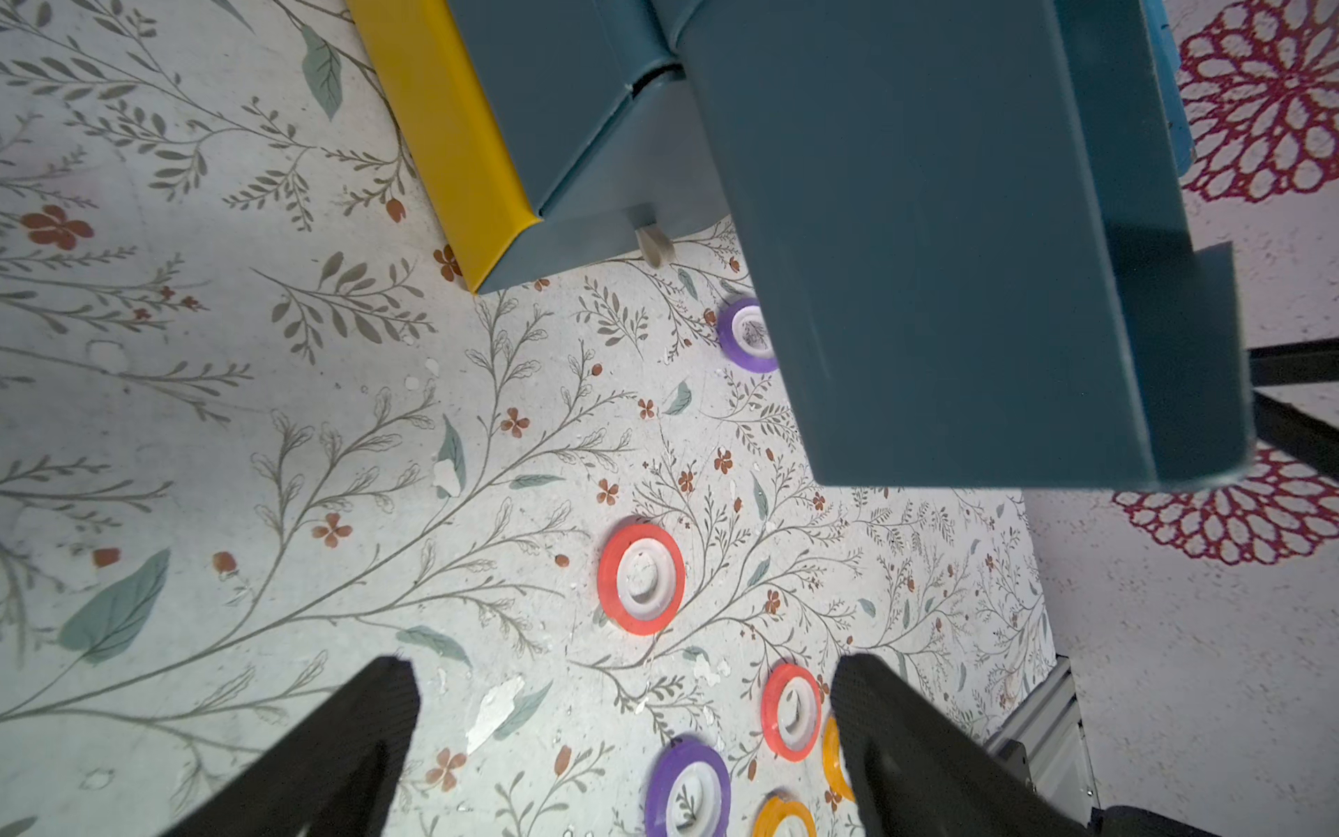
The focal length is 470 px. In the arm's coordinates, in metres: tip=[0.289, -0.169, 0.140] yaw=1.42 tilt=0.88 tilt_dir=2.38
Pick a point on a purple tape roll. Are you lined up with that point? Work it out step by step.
Purple tape roll: at (690, 757)
Spot straight below the gripper: (459, 597)
Gap right in the picture ≈ 0.130 m
Gap up in the picture ≈ -0.089 m
Picture right, in the arm's axes = (cos(yaw), sin(yaw)) = (cos(1.42), sin(1.42)) = (0.150, 0.989)
Picture up, in the arm's axes = (-sin(yaw), cos(yaw)) = (-0.989, 0.150)
Move = gap right × picture right + gap up × picture up = 0.130 × (0.150, 0.989) + (-0.089) × (-0.989, 0.150) = (0.108, 0.115) m
Goal = tip + move = (0.289, -0.169) + (0.108, 0.115) = (0.397, -0.054) m
Distance to move = √(0.108² + 0.115²) = 0.158 m
Lined up (within 0.02 m)? 0.158 ≥ 0.02, so no
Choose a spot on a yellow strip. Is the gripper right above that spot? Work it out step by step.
Yellow strip: at (411, 39)
Spot straight below the gripper: (459, 597)
Gap right in the picture ≈ -0.046 m
Gap up in the picture ≈ 0.199 m
Picture right, in the arm's axes = (cos(yaw), sin(yaw)) = (cos(1.42), sin(1.42)) = (0.150, 0.989)
Picture up, in the arm's axes = (-sin(yaw), cos(yaw)) = (-0.989, 0.150)
Move = gap right × picture right + gap up × picture up = -0.046 × (0.150, 0.989) + 0.199 × (-0.989, 0.150) = (-0.204, -0.016) m
Goal = tip + move = (0.289, -0.169) + (-0.204, -0.016) = (0.085, -0.185) m
Distance to move = √((-0.204)² + (-0.016)²) = 0.205 m
Lined up (within 0.02 m)? 0.205 ≥ 0.02, so no
